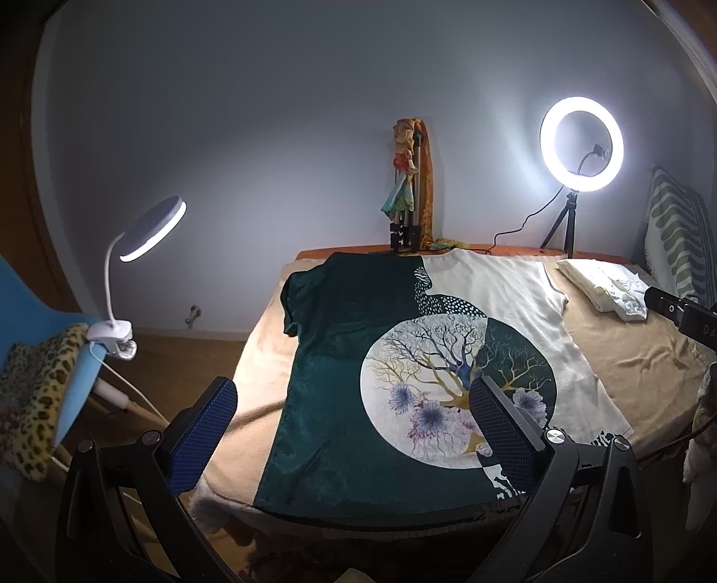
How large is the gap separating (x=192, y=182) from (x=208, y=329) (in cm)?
53.1

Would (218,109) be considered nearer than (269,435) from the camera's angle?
No

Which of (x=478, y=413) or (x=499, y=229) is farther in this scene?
(x=499, y=229)

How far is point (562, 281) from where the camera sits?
0.508 metres

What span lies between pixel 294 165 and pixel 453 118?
401mm

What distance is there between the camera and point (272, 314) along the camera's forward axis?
49.2 cm

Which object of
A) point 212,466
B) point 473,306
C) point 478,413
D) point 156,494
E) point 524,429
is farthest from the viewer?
point 473,306

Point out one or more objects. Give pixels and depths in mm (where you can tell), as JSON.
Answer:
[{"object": "clip lamp", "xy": [148, 233], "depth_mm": 207}, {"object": "tan blanket-covered table", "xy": [628, 359]}, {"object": "blue chair", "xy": [36, 305]}]

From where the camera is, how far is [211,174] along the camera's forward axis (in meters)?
0.609

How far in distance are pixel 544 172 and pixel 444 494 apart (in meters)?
0.761

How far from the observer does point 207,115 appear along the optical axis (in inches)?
20.25

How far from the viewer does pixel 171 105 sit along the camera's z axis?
48.2 cm

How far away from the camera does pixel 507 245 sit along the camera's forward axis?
26.84 inches

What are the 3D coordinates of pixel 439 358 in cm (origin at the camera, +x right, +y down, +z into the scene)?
(12.0, 8.1, 37.0)

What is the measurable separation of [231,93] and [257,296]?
0.602 m

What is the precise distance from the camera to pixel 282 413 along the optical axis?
31.4 centimetres

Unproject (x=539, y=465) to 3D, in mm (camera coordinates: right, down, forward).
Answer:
(54, 48, 56)

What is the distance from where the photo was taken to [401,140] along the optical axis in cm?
49.2
